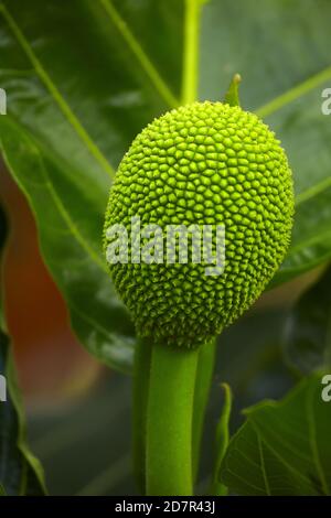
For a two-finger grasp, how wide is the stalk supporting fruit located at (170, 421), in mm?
21 mm.
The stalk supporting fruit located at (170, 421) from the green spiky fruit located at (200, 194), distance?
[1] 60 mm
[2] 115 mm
2
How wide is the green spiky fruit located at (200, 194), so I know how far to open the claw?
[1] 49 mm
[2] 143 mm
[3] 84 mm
3
